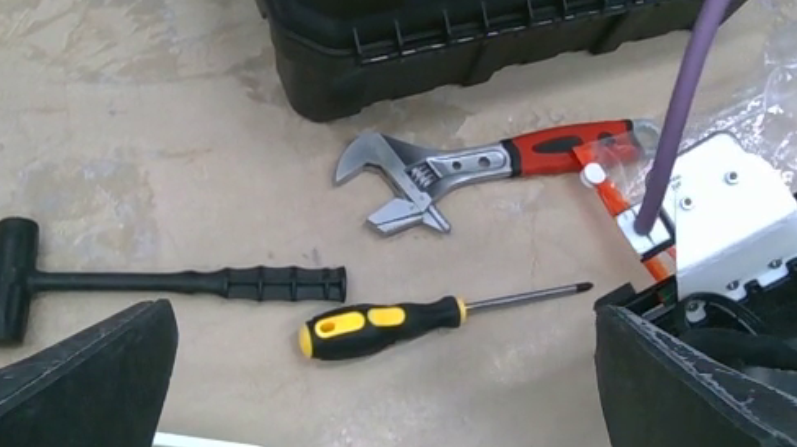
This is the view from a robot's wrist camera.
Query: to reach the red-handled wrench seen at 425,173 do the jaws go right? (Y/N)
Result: Y
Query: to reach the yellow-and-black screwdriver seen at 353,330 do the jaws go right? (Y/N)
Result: N
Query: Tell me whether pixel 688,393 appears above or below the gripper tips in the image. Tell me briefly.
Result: In the image, pixel 688,393 is below the gripper tips.
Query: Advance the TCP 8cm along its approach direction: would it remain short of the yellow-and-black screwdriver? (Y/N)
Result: Y
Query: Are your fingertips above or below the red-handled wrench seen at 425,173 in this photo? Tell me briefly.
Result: The fingertips appear below the red-handled wrench seen at 425,173 in the photo.
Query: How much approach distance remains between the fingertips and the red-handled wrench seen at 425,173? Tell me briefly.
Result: 25.5cm ahead.
